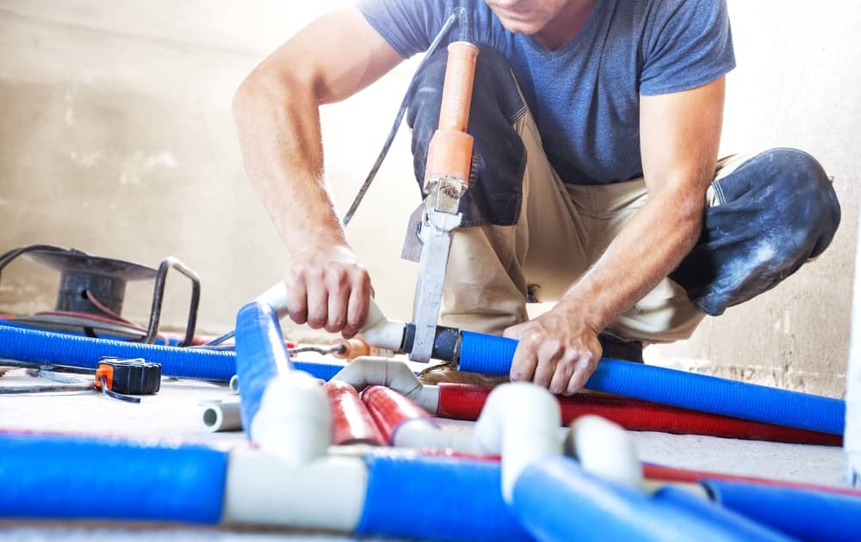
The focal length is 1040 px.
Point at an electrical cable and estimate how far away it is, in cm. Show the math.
Position in the image: (402, 109)
Opposite edges: (343, 224), (459, 8)
Span in pixels = sqrt((459 - 343)^2 + (224 - 8)^2) = 245 px
True span: about 40.3 cm
Depth = focal length * true span / span in pixels = 1040 * 40.3 / 245 = 171.1 cm
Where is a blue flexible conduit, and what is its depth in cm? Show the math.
Position in the image: (677, 388)
Opposite edges: (462, 349), (842, 419)
Span in pixels = sqrt((842 - 462)^2 + (419 - 349)^2) = 386 px
True span: about 55.7 cm
Depth = focal length * true span / span in pixels = 1040 * 55.7 / 386 = 150.1 cm
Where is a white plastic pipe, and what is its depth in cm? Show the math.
Position in the image: (369, 331)
Opposite edges: (263, 293), (402, 336)
Span in pixels = sqrt((402 - 263)^2 + (336 - 293)^2) = 145 px
True span: about 19.9 cm
Depth = focal length * true span / span in pixels = 1040 * 19.9 / 145 = 142.7 cm
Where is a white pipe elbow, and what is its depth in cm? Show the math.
Position in the image: (518, 428)
Opposite edges: (503, 497), (529, 384)
Span in pixels = sqrt((529 - 503)^2 + (497 - 384)^2) = 116 px
True span: about 10.3 cm
Depth = focal length * true span / span in pixels = 1040 * 10.3 / 116 = 92.3 cm
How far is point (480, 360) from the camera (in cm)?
142.7
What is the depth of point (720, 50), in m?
1.647
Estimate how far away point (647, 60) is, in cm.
169.3
